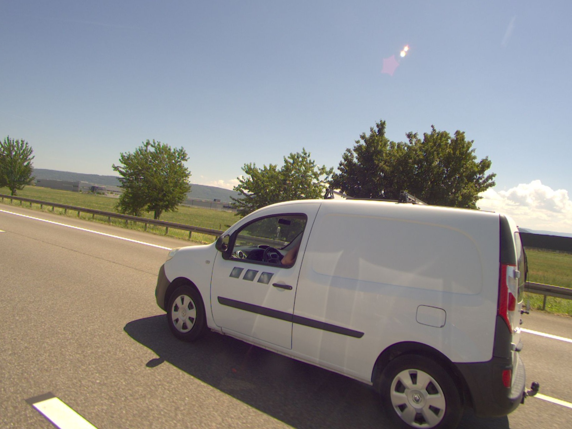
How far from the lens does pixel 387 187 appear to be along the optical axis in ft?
57.4

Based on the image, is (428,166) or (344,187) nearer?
(428,166)

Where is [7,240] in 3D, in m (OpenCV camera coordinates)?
(-8.01, 0.74, 10.73)

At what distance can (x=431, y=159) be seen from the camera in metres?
15.6

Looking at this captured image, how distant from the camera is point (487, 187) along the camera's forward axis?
1638 centimetres

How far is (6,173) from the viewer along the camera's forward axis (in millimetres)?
47020

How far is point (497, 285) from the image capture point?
241 cm

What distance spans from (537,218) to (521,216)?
0.34 feet

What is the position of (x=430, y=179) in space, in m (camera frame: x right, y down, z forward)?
(6.93, -1.62, 16.48)

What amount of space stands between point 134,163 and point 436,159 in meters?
22.2

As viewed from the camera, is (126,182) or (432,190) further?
(126,182)

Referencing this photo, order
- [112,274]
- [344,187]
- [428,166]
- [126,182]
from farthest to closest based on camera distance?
[126,182] → [344,187] → [428,166] → [112,274]

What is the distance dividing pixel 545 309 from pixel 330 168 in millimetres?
18695

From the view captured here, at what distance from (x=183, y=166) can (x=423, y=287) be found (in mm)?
31420

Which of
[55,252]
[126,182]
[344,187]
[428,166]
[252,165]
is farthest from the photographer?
[126,182]

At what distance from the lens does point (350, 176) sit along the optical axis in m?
19.6

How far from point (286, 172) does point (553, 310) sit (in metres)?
18.9

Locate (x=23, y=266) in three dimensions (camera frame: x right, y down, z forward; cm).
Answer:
(-523, 100, 740)

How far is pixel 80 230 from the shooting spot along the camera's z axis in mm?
16769

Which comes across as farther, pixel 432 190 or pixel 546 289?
pixel 432 190

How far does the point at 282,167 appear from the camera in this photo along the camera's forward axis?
2154 cm

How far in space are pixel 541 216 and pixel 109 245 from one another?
12951 mm

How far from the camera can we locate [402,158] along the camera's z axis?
1706cm
